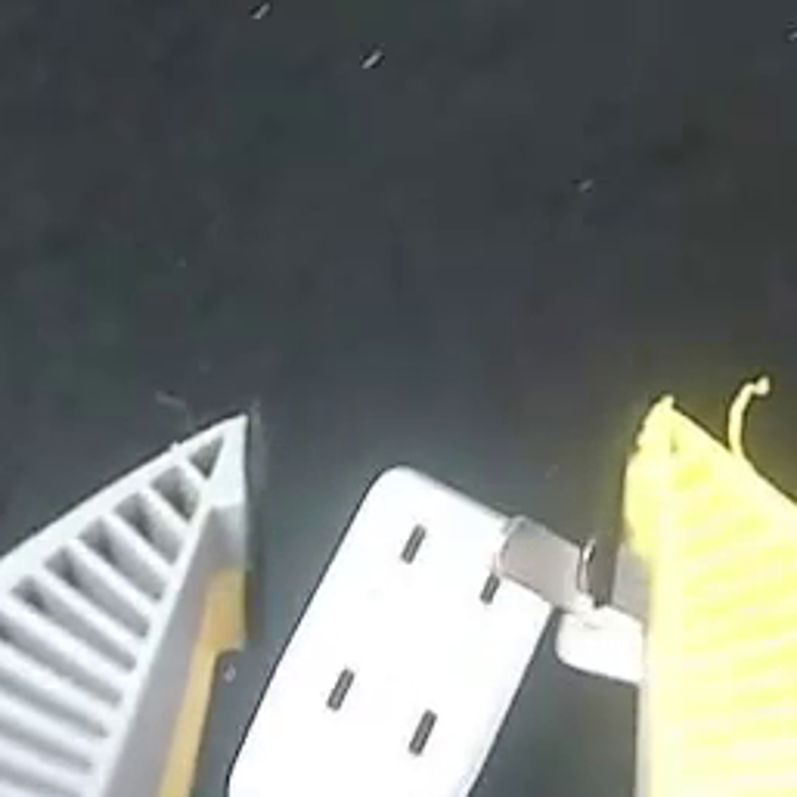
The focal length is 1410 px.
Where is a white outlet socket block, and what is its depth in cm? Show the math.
Position in the image: (410, 652)
Opposite edges: (281, 657), (483, 759)
Apparent size = √((483 − 281)² + (759 − 657)²) = 226 px
Real size ≈ 2.9 cm
Depth = focal length × real size ÷ apparent size = 1410 × 2.9 ÷ 226 = 18.1 cm
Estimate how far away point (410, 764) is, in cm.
18.1
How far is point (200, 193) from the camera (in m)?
0.244
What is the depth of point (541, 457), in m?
0.225
